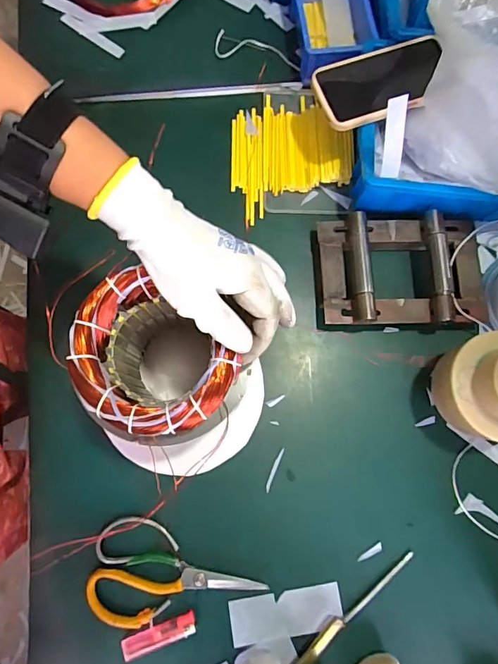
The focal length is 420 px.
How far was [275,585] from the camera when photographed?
0.463 m

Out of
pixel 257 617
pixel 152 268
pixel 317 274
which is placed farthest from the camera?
pixel 317 274

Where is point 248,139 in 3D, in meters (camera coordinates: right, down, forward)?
(-0.001, -0.260, 0.571)

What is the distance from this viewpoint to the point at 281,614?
46.5 cm

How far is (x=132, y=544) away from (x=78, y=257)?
33.5 centimetres

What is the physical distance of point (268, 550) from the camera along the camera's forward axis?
473 millimetres

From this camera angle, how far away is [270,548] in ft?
1.554

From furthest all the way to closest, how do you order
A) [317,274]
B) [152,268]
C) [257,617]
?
1. [317,274]
2. [257,617]
3. [152,268]

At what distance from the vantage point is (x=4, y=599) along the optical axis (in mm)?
1137

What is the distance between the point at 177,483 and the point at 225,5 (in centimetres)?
67.4

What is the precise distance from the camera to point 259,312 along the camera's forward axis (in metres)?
0.311

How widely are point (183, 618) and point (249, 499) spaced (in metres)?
0.137

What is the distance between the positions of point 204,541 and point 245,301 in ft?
0.997

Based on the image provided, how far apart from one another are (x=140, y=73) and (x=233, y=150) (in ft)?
0.567

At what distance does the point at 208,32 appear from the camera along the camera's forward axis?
1.994ft

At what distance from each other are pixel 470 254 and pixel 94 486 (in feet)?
1.775

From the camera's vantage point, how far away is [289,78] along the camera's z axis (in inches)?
23.22

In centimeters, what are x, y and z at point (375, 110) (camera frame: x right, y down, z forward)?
(14.2, -24.9, 47.4)

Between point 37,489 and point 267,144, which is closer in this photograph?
point 37,489

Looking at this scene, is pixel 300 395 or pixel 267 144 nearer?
pixel 300 395

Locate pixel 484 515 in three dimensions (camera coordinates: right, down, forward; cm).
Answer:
(26.9, 20.9, 49.2)

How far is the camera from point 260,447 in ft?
1.638
